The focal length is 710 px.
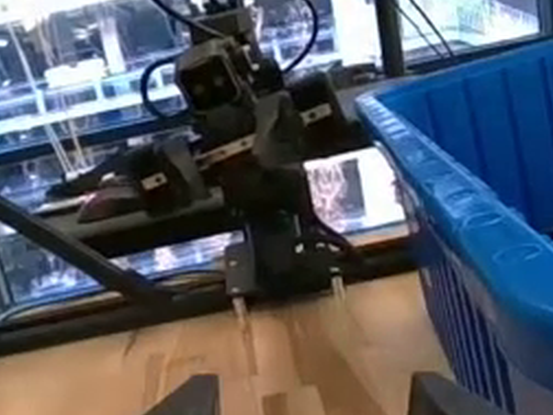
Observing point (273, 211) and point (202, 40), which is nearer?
point (202, 40)

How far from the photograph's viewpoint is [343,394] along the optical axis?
0.531m

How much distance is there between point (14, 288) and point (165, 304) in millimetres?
213

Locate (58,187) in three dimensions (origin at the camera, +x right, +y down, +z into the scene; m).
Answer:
(-0.422, -0.036, 1.373)

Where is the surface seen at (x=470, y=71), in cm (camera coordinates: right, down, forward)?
(15.9, -11.0, 60.8)

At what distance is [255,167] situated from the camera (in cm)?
60.9

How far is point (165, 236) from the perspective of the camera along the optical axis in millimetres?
1069

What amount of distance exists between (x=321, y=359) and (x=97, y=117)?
3090mm

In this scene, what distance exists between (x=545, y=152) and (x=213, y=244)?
1.857ft

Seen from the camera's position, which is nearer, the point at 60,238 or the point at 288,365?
the point at 288,365

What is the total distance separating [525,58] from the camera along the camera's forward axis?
60.9 cm

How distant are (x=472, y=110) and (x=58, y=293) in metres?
0.523

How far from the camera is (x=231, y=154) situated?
604 millimetres

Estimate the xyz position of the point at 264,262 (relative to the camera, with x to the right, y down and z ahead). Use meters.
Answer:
(-0.014, 0.060, 0.765)

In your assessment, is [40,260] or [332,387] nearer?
[332,387]

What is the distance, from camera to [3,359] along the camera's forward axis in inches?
29.51

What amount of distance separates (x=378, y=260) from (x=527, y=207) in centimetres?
20.7

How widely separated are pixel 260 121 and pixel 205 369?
0.221 meters

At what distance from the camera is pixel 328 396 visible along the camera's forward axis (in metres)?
0.531

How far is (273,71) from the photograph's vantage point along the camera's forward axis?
628 mm

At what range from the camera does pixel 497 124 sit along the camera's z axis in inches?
24.03

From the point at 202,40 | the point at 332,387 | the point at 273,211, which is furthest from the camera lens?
the point at 273,211

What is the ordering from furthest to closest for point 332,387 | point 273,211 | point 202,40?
point 273,211
point 202,40
point 332,387
